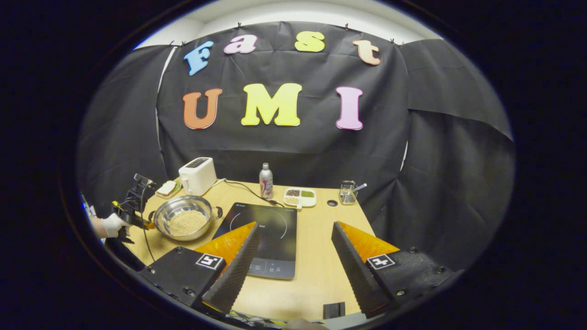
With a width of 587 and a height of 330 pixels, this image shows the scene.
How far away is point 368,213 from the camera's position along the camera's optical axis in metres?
0.975

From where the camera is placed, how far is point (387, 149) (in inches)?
30.83

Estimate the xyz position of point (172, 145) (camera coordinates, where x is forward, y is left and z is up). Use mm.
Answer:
(869, 1001, 220)

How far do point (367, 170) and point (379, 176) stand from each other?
0.341 ft

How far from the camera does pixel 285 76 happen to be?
732 millimetres

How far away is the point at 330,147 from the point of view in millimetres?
849

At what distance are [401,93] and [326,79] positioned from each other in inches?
19.87

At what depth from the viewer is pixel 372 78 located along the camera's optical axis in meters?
0.645

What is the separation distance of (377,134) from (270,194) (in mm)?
720

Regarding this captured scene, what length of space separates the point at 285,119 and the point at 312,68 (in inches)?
16.47

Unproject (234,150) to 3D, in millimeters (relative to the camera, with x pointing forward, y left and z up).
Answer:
(905, 403, 140)

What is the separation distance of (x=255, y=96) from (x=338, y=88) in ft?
1.645

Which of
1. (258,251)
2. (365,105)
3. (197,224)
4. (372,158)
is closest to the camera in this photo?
(258,251)

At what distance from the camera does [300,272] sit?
33.1 centimetres

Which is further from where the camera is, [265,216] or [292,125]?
[292,125]

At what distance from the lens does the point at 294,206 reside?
66.6 cm

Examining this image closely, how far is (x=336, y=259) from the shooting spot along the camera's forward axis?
375 mm

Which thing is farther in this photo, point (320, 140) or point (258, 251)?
point (320, 140)

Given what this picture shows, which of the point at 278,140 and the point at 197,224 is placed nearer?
the point at 197,224

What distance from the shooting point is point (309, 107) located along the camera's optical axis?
0.787 m

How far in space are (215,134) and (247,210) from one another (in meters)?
0.648

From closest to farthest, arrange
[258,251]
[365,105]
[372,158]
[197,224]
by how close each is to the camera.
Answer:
[258,251], [197,224], [365,105], [372,158]

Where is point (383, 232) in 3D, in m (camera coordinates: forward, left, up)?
(0.877, -0.666, -0.547)
